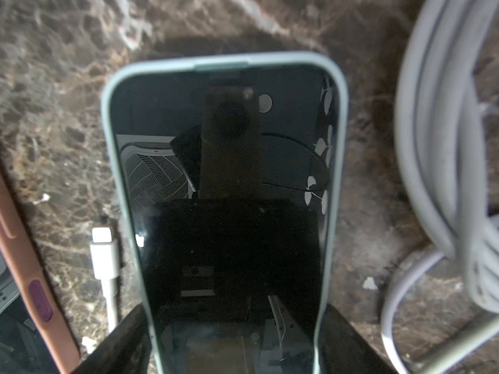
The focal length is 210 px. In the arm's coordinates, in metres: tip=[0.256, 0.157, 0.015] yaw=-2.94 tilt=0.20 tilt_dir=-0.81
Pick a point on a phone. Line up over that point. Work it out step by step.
Phone: pixel (21, 328)
Spot straight below the gripper: (234, 300)
Gap right in the picture ~ -0.106 m
Gap up in the picture ~ -0.016 m
Picture right, in the arm's axes = (cos(yaw), sin(yaw)) = (cos(-2.94), sin(-2.94)) = (-0.980, -0.200)
Picture up, in the arm's axes = (-sin(yaw), cos(yaw)) = (0.200, -0.980)
Move = gap right * picture right + gap up * picture up = -0.106 * (-0.980, -0.200) + (-0.016) * (0.200, -0.980) = (0.101, 0.037) m
Goal = tip + move = (0.256, 0.157) + (0.101, 0.037) = (0.357, 0.194) m
Distance to move = sqrt(0.101**2 + 0.037**2) = 0.108 m
Lined up to begin with (within 0.02 m)? 0.108 >= 0.02, so no
